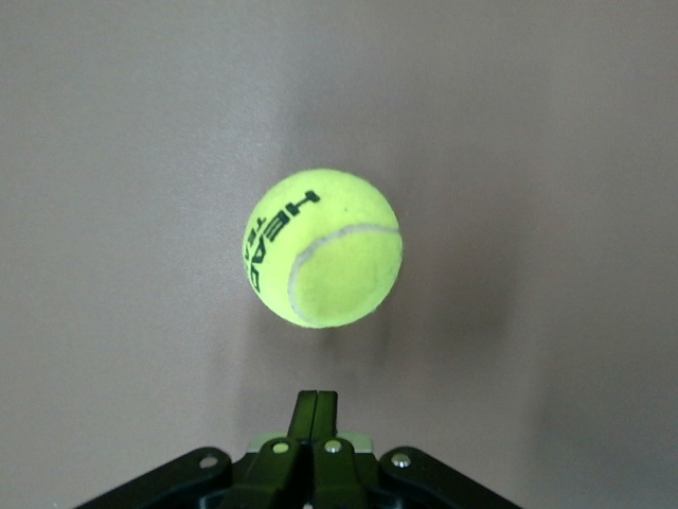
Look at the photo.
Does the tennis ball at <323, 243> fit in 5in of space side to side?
yes
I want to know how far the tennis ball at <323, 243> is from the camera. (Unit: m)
Its depth is about 0.146m.
